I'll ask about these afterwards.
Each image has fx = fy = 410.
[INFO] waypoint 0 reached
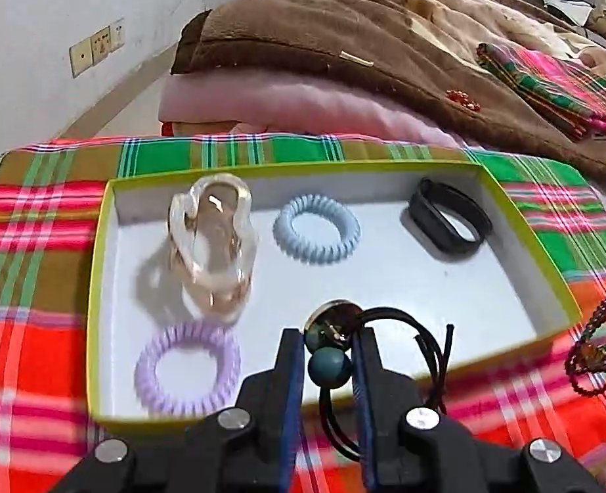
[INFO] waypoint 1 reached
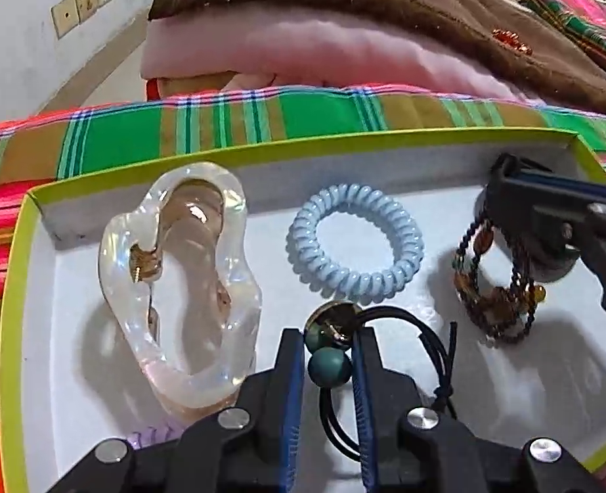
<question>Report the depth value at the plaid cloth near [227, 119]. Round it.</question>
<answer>Around 20 cm</answer>
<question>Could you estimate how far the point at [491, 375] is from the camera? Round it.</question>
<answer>Around 14 cm</answer>
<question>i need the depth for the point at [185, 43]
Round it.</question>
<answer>Around 33 cm</answer>
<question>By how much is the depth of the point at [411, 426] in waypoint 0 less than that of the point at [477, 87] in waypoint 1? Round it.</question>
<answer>24 cm</answer>
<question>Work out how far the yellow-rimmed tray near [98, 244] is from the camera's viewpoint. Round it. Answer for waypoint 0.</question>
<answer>Around 20 cm</answer>
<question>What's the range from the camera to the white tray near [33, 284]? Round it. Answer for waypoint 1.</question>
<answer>Around 13 cm</answer>
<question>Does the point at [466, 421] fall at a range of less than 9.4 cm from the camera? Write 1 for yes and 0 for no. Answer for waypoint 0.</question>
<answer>0</answer>
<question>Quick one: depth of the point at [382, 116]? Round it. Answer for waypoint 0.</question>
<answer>Around 43 cm</answer>
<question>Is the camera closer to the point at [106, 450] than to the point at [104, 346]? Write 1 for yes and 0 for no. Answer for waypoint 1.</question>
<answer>1</answer>
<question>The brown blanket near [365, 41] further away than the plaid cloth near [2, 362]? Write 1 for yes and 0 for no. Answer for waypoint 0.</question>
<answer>1</answer>
